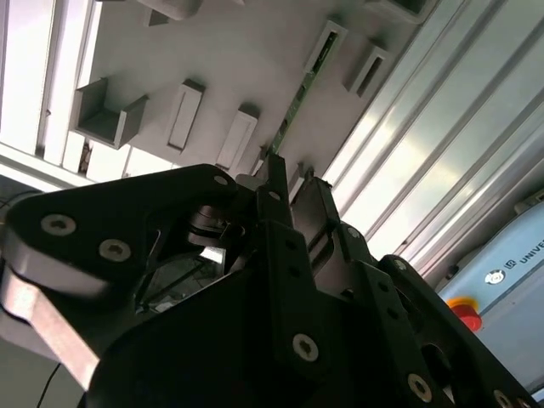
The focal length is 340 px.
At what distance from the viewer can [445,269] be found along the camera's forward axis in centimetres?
35.5

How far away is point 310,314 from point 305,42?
0.729ft

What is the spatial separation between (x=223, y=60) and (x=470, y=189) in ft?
0.809

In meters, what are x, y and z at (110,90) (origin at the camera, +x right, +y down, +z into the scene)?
(-0.130, -0.090, 0.271)

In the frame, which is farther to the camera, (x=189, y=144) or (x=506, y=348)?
(x=506, y=348)

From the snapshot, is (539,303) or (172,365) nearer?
(172,365)

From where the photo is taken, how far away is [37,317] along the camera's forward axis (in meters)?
0.070

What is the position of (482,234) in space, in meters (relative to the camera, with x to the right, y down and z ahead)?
(0.211, 0.033, 0.333)

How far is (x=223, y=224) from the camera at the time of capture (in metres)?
0.112

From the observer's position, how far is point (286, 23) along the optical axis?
23.9 centimetres

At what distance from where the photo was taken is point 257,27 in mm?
241

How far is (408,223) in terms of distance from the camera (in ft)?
1.091

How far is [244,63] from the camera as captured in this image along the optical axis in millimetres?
254

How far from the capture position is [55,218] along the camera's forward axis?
0.235ft

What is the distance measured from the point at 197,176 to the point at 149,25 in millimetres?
153

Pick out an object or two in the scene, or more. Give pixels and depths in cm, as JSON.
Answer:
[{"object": "ram", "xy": [297, 97], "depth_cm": 26.4}, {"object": "tray", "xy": [239, 59], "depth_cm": 25.3}]

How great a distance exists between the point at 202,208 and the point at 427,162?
25.1cm

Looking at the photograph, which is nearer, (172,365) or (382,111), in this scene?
(172,365)
